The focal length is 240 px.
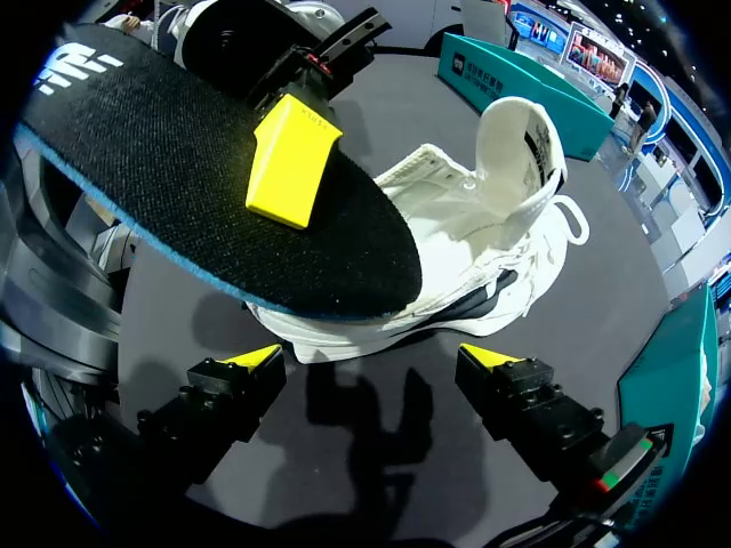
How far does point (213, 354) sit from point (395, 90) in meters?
0.55

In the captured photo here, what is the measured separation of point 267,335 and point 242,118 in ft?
0.56

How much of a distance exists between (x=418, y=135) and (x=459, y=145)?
6.6 cm

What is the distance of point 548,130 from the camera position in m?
0.07

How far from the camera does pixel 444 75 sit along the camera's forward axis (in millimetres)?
466

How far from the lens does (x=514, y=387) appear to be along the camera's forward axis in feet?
0.23

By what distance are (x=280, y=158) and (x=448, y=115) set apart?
16.93 inches

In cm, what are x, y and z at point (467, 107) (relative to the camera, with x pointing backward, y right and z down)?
(-40.3, 20.3, -32.5)

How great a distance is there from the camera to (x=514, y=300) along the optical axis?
0.547 feet

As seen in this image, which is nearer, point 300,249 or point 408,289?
point 300,249

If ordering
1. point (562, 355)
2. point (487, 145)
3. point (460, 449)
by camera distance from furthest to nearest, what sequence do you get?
point (562, 355) > point (460, 449) > point (487, 145)

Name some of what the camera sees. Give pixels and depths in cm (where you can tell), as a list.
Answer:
- insole (205,193): 4.9 cm
- shoe (468,246)

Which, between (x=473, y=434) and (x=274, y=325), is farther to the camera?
(x=473, y=434)

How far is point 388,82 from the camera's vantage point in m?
0.45

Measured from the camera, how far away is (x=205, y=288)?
205 millimetres

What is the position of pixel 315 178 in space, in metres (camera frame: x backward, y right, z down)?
(-0.072, -0.017, -0.027)

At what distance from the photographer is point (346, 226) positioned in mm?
87

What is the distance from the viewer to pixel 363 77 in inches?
18.38
